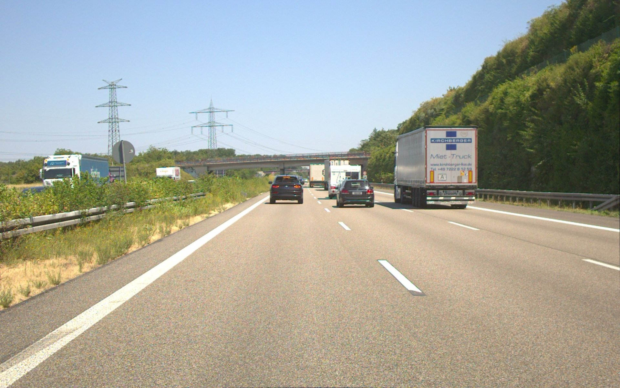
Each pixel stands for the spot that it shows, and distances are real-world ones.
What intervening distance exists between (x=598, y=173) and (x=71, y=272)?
4261 centimetres

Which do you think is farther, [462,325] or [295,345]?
[462,325]

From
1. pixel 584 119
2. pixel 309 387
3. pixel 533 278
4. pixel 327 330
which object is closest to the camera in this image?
pixel 309 387

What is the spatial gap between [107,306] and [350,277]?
16.4ft

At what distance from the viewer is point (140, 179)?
121 feet

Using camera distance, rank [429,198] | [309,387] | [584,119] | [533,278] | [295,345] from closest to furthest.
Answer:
[309,387], [295,345], [533,278], [429,198], [584,119]

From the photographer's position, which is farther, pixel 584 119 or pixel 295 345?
pixel 584 119

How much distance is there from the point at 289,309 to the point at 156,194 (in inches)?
913

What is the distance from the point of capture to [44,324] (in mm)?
11552

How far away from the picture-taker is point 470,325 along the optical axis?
37.7 ft

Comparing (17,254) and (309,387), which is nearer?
(309,387)

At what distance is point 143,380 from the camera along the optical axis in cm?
839

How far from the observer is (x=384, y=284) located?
16.0 metres

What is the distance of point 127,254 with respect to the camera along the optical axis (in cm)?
2091

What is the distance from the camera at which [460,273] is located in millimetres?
17735

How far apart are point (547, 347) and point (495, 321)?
1.80 meters

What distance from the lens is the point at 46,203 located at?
2081cm

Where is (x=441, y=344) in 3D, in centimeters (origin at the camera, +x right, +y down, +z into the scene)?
(123, 141, 1016)

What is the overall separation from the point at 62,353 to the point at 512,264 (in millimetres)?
11228

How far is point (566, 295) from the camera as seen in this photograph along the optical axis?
14.4 metres

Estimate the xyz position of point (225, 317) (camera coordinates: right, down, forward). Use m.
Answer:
(-0.90, 1.38, 12.07)

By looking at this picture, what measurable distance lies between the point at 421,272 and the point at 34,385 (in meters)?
10.3

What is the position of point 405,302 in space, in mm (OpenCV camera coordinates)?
(1198, 1375, 13604)
